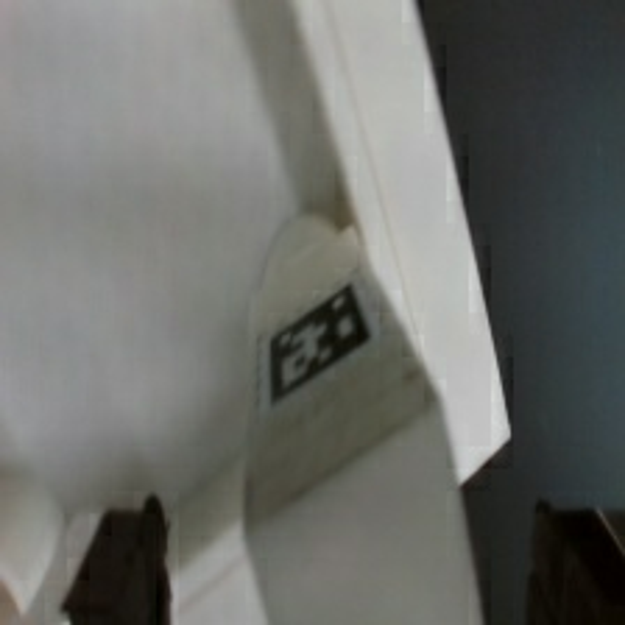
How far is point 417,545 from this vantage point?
2.67 inches

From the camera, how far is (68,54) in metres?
0.131

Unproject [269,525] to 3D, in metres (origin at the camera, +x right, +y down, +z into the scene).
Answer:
(-0.007, 0.018, 0.065)

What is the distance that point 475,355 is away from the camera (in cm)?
13.4

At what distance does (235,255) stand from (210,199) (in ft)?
0.042

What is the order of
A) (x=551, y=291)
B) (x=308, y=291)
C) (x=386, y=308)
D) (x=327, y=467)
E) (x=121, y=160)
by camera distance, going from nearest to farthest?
(x=327, y=467) → (x=386, y=308) → (x=308, y=291) → (x=121, y=160) → (x=551, y=291)

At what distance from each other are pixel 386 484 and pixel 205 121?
0.098 metres

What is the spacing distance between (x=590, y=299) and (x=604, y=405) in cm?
2.7

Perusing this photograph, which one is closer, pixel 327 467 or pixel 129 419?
pixel 327 467

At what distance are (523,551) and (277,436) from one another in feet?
0.476

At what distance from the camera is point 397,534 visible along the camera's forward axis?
6.7cm

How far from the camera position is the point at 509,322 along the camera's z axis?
0.164 m

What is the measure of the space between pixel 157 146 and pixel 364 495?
102 mm

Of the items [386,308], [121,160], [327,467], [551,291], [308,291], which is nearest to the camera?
[327,467]

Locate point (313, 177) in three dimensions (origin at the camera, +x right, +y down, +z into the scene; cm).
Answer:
(-0.1, -2.4, 14.5)

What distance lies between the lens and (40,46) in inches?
5.13

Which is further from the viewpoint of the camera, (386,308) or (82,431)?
(82,431)

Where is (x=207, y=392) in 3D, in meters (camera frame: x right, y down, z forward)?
(-0.038, 0.017, 0.154)

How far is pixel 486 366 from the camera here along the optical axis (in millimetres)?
135

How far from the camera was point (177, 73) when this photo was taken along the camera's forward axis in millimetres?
135

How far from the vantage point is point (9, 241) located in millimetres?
139

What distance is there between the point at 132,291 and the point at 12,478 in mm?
57
